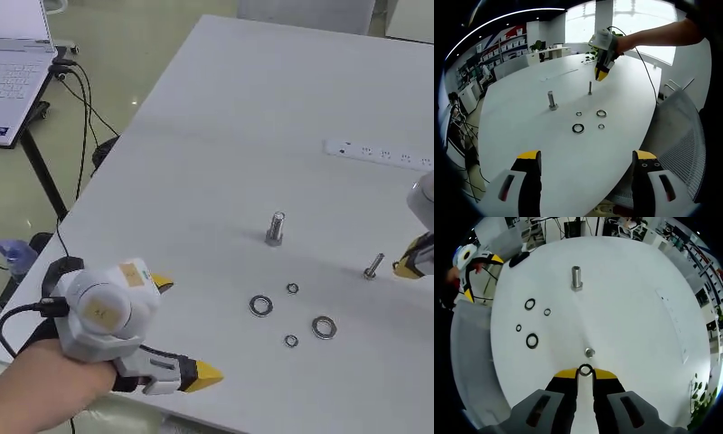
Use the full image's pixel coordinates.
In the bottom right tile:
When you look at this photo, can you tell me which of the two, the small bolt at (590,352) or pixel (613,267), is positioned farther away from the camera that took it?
Pixel (613,267), by depth.

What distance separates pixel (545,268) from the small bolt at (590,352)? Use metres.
I get 0.290m.

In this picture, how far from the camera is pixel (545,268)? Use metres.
About 0.258m from the camera.

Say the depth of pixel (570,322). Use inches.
That's 8.2in.

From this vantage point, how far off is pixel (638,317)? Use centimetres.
Estimated at 21.5cm.

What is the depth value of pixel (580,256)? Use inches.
The camera is 11.0in from pixel (580,256).

